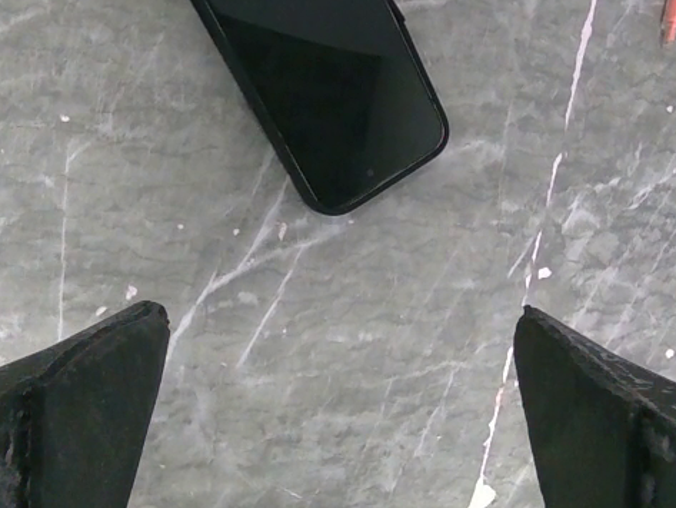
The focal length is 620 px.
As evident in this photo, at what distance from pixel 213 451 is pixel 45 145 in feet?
0.476

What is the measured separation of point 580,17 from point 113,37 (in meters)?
0.226

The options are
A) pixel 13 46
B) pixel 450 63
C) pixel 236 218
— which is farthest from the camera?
pixel 450 63

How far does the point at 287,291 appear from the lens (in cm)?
27.7

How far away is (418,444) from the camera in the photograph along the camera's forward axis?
31.2 cm

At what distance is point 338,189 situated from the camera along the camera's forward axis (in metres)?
0.267

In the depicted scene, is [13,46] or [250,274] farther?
[250,274]

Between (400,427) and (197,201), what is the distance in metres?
0.148

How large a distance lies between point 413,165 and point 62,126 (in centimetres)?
14.4

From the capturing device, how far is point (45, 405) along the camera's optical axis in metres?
0.096

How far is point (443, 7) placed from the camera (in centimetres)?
28.3

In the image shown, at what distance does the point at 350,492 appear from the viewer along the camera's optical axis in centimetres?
30.2

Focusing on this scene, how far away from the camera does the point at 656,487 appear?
0.246 ft

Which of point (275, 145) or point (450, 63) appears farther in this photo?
point (450, 63)

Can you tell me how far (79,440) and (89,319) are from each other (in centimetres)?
15.3

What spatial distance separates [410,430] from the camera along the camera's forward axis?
1.015 ft

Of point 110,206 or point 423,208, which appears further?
point 423,208

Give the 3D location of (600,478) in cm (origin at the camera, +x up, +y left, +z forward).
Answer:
(-3.4, -4.0, 9.3)

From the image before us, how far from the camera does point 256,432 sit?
11.07 inches

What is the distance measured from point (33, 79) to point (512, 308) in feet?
0.791

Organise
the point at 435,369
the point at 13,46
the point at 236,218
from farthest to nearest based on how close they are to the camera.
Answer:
the point at 435,369, the point at 236,218, the point at 13,46

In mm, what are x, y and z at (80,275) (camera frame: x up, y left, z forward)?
(-8, 101, 247)

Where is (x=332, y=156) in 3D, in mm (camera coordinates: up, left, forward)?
(41, 2, 263)
